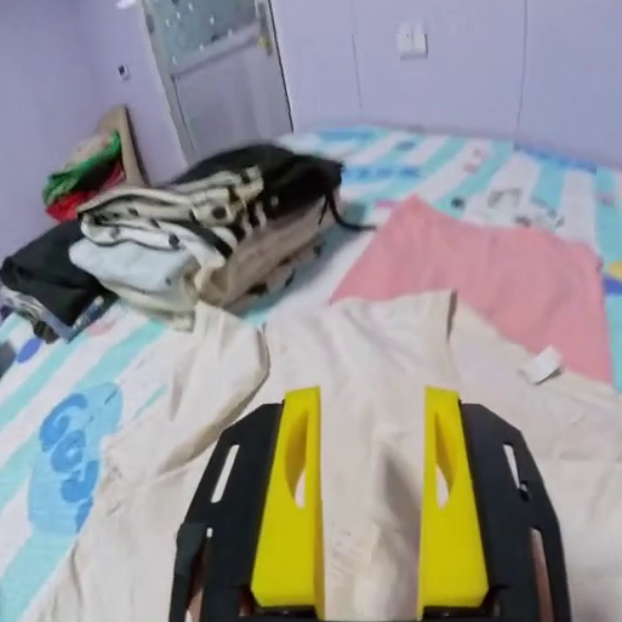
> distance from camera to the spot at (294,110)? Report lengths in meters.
about 1.404 m
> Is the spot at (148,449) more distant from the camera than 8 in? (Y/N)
Y
